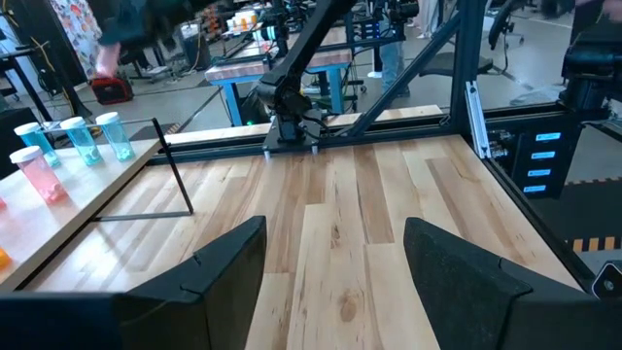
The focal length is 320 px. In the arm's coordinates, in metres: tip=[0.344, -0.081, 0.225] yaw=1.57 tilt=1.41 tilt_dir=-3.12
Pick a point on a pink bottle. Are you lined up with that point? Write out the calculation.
Pink bottle: at (26, 157)
Where the gripper would land if it went straight down: below the image
Gap right in the image ≈ -0.325 m
Gap up in the image ≈ 0.215 m
Image right, in the arm's axes = (cos(yaw), sin(yaw)) = (cos(1.57), sin(1.57)) = (0.001, 1.000)
Image up, in the arm's axes = (-sin(yaw), cos(yaw)) = (-1.000, 0.001)
Move = gap right × image right + gap up × image up = -0.325 × (0.001, 1.000) + 0.215 × (-1.000, 0.001) = (-0.215, -0.325) m
Goal = tip + move = (0.344, -0.081) + (-0.215, -0.325) = (0.129, -0.406) m
Length of the move = √((-0.215)² + (-0.325)²) = 0.390 m
Lined up (within 0.02 m)? 0.390 ≥ 0.02, so no
